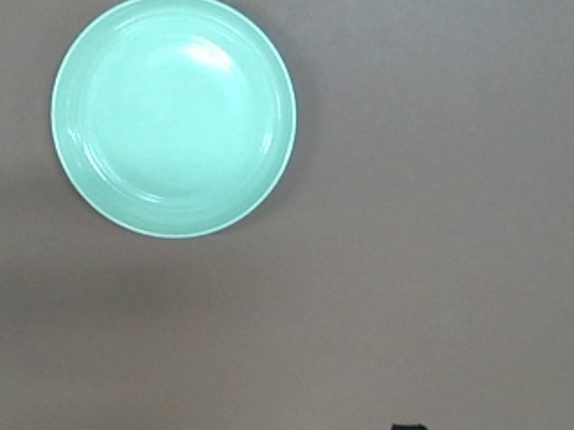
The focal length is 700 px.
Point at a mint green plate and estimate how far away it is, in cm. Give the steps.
Pixel: (174, 99)
Endpoints: (52, 115), (295, 115)
Apparent size = 295 - 52 = 243 px
Real size ≈ 19.6 cm
Distance from the camera = focal length · real size / apparent size = 700 · 19.6 / 243 = 56.5 cm
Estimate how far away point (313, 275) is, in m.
0.60
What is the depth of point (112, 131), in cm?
58.4
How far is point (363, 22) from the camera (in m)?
0.57
